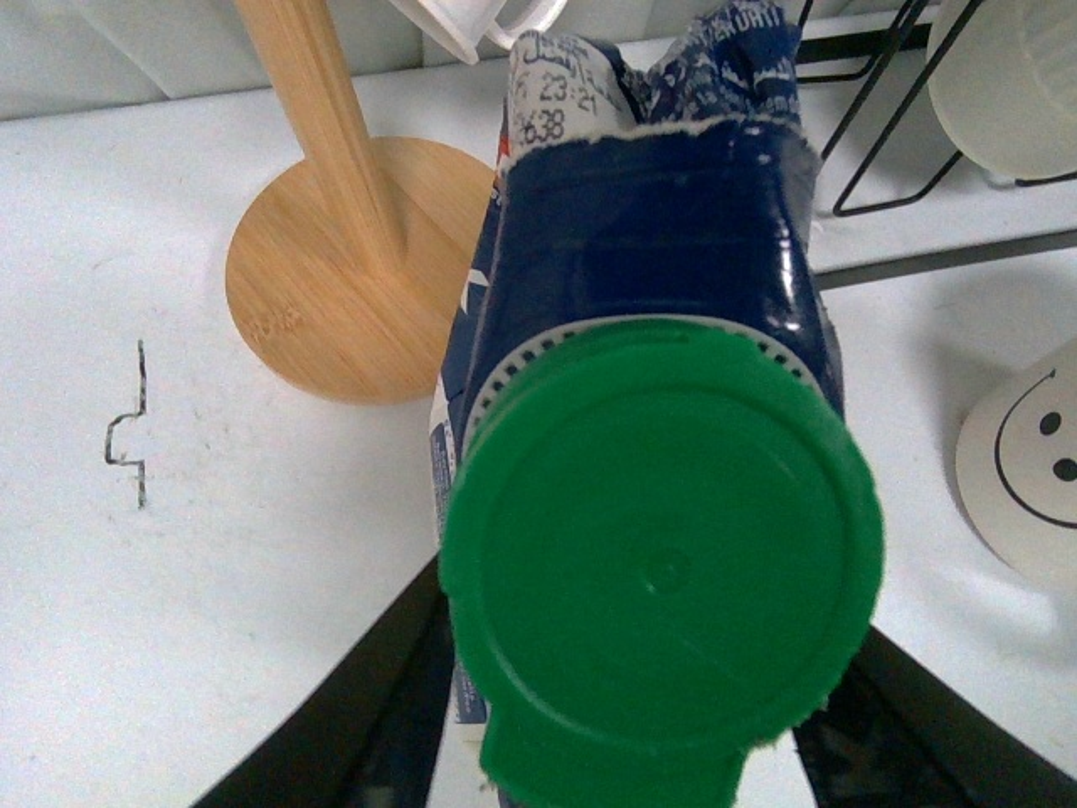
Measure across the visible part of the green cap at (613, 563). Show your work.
Actual size ~ 3.4 cm
Endpoints: (441, 563), (880, 563)
Size in the image = 880 - 441 = 439 px
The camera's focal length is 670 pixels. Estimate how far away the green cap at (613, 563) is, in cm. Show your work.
Depth = focal length * actual size / size in the image = 670 * 3.4 / 439 = 5.2 cm
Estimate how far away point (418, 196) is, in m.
0.283
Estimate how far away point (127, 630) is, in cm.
23.2
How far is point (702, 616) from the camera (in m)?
0.053
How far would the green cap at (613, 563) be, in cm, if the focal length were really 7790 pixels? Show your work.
Depth = focal length * actual size / size in the image = 7790 * 3.4 / 439 = 60.3 cm
